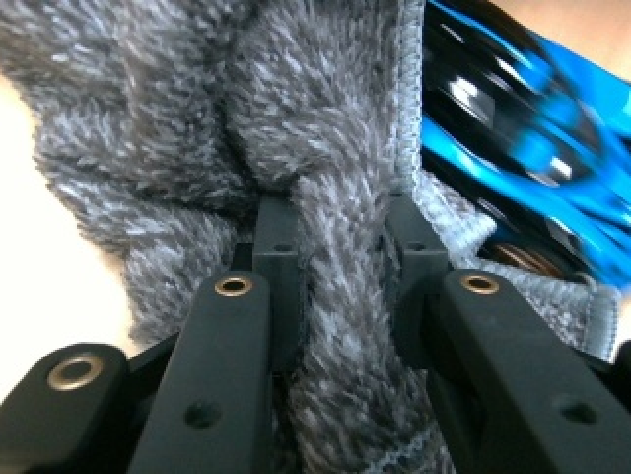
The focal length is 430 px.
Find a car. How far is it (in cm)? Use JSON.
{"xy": [547, 145], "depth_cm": 13.4}
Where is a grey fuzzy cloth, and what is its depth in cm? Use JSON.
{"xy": [211, 103], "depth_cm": 9.8}
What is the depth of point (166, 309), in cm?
9.9
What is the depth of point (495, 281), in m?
0.077
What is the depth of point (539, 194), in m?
0.132
